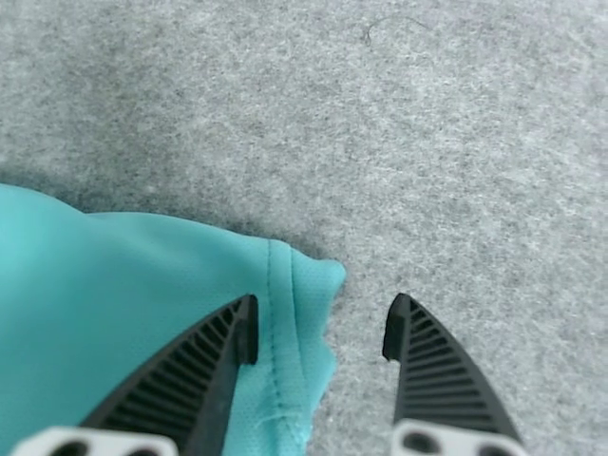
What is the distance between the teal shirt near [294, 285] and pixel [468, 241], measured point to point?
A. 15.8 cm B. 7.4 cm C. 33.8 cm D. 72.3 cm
B
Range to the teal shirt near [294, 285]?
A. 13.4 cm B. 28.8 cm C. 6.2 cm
A
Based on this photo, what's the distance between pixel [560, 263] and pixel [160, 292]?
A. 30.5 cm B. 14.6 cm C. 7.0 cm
B
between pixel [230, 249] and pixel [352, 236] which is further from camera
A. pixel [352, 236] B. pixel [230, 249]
A
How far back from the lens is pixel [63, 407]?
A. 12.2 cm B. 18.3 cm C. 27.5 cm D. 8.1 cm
A
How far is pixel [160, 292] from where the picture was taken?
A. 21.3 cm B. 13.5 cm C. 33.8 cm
B
